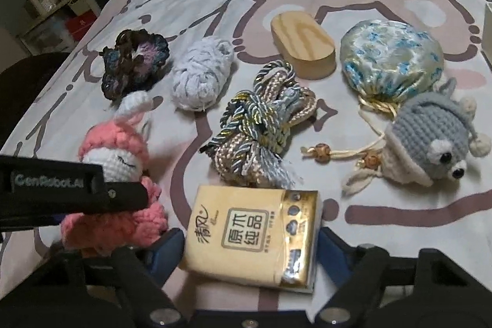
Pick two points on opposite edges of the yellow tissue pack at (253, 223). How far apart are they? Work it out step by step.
True span ≈ 4.4 cm
Opposite edges: (246, 284), (258, 188)
Apparent span = sqrt((258 - 246)^2 + (284 - 188)^2) = 97 px
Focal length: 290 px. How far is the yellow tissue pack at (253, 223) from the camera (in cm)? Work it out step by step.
Depth = focal length * true span / apparent span = 290 * 4.4 / 97 = 13.2 cm
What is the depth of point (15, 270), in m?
0.196
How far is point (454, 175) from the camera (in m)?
0.132
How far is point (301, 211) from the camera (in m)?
0.125
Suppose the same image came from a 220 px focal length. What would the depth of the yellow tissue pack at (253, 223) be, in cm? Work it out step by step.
Depth = focal length * true span / apparent span = 220 * 4.4 / 97 = 10.0 cm
